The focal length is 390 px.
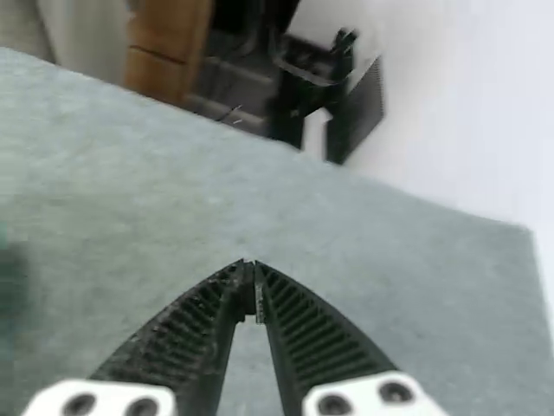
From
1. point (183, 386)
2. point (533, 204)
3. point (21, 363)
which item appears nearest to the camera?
point (183, 386)

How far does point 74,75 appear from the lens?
0.46 meters

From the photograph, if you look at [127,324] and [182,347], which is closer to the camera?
[182,347]

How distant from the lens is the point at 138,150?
0.43 metres

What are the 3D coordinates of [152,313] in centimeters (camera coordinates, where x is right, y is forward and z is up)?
(-10.9, 36.0, -10.1)

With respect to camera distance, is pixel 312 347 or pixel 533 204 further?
pixel 533 204

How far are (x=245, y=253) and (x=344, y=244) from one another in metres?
0.11

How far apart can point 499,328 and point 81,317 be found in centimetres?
43.4

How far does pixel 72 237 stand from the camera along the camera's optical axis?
377 mm

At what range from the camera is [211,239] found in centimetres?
40.5

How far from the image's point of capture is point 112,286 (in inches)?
14.32

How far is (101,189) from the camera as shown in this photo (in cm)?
40.5

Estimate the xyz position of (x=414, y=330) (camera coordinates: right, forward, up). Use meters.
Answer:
(0.149, 0.415, -0.134)

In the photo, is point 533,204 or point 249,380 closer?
point 249,380

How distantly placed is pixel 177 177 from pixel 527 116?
489 millimetres

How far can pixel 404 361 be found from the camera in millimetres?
396

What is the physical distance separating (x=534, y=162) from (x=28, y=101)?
0.63 meters

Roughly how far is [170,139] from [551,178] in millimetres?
479

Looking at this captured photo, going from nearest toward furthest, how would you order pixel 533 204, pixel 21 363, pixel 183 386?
pixel 183 386 < pixel 21 363 < pixel 533 204

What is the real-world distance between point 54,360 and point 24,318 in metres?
0.04

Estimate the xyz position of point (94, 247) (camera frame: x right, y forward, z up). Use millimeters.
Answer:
(-169, 377, -43)

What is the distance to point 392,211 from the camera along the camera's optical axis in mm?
480

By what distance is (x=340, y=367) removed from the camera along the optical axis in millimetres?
87
